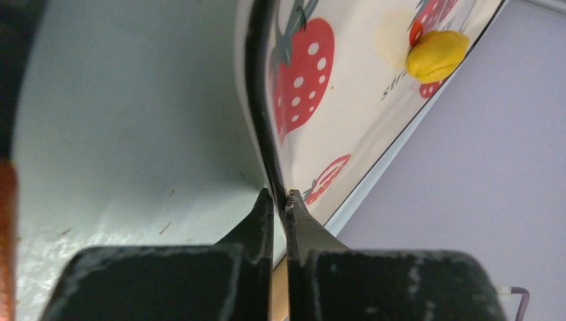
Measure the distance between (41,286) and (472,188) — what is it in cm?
71.7

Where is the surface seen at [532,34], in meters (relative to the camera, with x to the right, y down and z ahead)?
(0.501, -0.255, 0.576)

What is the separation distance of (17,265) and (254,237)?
0.055 m

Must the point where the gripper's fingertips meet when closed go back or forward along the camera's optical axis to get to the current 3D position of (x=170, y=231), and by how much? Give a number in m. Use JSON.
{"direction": "back", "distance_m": 0.046}

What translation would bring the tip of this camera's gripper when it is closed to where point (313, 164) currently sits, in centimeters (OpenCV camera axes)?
(2.0, -1.7, 3.7)

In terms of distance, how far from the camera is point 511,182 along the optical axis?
586 mm

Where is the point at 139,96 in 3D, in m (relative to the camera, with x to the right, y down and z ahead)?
(-0.031, -0.014, 0.061)

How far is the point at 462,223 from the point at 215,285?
72.0 cm

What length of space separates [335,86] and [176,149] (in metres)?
0.088

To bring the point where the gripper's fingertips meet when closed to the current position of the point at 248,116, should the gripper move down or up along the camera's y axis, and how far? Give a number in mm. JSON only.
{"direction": "up", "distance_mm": 34}

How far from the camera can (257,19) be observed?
0.075 meters

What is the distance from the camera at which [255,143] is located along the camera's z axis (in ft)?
0.368

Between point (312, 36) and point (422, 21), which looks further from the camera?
point (422, 21)

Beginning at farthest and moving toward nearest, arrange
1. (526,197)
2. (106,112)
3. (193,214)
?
(526,197), (193,214), (106,112)

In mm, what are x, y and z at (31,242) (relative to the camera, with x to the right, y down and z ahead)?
(-55, 18, 62)

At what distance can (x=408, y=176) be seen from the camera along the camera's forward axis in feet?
2.197

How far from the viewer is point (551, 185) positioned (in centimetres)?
55.8

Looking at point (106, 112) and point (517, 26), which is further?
point (517, 26)

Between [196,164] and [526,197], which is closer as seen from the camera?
[196,164]

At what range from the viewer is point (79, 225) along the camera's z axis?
69mm

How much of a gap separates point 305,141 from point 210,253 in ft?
0.400

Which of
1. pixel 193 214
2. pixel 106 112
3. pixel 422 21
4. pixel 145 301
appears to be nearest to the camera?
pixel 145 301

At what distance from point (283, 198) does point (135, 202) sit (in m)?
0.068

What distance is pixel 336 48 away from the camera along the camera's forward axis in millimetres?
118

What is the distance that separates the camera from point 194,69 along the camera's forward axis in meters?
0.069

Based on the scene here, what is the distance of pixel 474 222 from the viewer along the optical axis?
0.612m

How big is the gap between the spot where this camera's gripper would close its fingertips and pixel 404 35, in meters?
0.123
